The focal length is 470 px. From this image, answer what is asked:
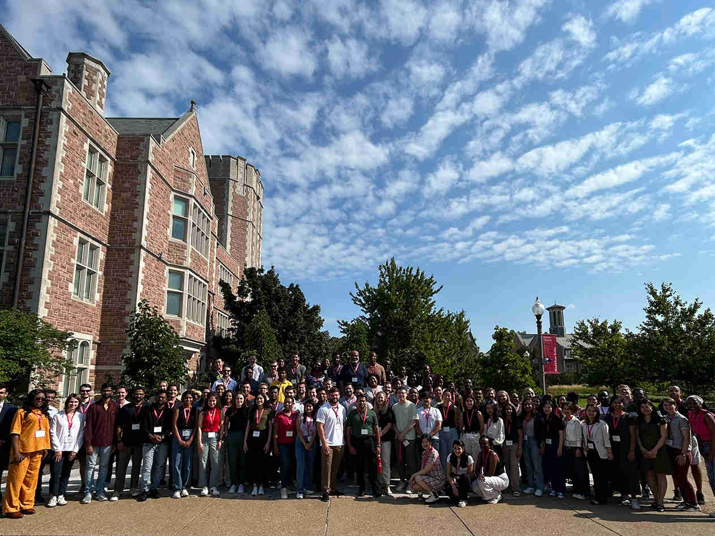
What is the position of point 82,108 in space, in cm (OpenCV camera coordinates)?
(-790, -457, 1356)

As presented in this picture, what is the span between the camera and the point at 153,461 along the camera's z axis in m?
7.82

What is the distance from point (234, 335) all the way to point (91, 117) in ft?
39.0

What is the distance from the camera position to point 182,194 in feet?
60.6

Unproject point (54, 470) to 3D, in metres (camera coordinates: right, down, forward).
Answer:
(-4.61, 3.07, 7.18)

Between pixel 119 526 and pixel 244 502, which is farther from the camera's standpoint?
pixel 244 502

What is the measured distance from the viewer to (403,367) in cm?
2191

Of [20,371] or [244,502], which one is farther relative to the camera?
[20,371]

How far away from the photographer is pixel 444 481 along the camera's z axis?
761cm

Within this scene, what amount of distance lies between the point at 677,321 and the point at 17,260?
2508 centimetres

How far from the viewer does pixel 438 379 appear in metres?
9.96

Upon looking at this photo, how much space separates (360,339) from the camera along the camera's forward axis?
22.4 m

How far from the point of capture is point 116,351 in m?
14.6

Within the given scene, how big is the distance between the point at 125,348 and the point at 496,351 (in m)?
13.7

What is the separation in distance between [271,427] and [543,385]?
8438 mm

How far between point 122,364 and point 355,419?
937cm

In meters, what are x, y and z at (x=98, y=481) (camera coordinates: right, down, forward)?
(-4.08, 3.36, 7.44)

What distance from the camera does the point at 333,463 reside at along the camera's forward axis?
7.96 meters

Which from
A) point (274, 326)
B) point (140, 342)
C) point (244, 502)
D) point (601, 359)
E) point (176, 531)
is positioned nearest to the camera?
point (176, 531)

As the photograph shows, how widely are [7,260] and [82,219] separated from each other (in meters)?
2.27

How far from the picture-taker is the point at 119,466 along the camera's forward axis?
25.3 ft

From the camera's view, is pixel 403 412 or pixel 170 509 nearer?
pixel 170 509

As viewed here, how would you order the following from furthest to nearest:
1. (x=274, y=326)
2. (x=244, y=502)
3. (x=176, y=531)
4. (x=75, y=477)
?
(x=274, y=326), (x=75, y=477), (x=244, y=502), (x=176, y=531)
